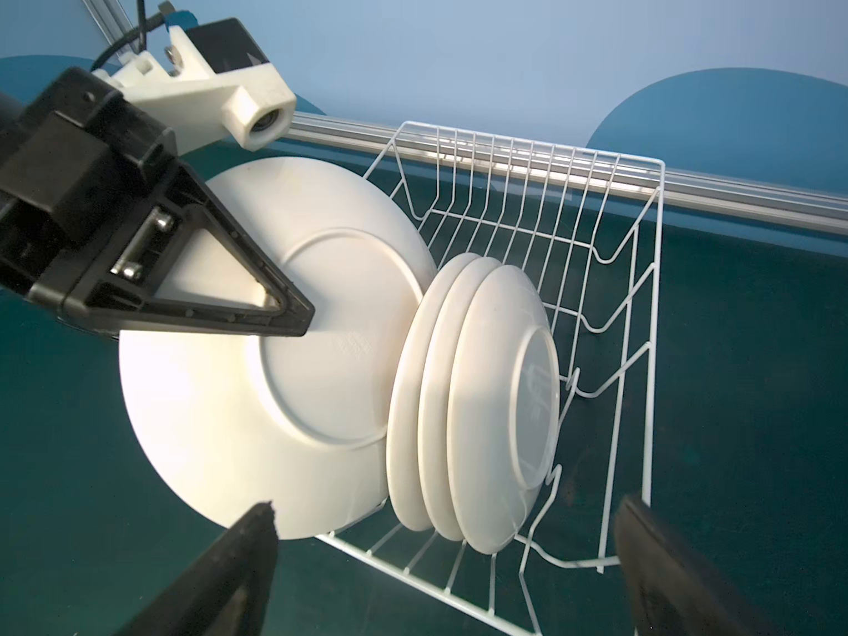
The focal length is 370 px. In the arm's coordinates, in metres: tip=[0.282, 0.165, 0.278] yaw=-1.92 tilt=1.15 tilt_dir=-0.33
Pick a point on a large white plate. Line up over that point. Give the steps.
Large white plate: at (259, 439)
Where the gripper would land: (455, 594)
Gap right in the picture ≈ -0.085 m
Gap up in the picture ≈ 0.044 m
Picture right, in the arm's axes = (cos(yaw), sin(yaw)) = (cos(-1.92), sin(-1.92)) = (-0.342, -0.940)
Picture up, in the arm's axes = (-sin(yaw), cos(yaw)) = (0.940, -0.342)
Move = gap right · picture right + gap up · picture up = -0.085 · (-0.342, -0.940) + 0.044 · (0.940, -0.342) = (0.070, 0.065) m
Goal = tip + move = (0.282, 0.165) + (0.070, 0.065) = (0.352, 0.230) m
Distance to move = √(0.070² + 0.065²) = 0.096 m
Lined up before the move (within 0.02 m)? 0.096 ≥ 0.02, so no
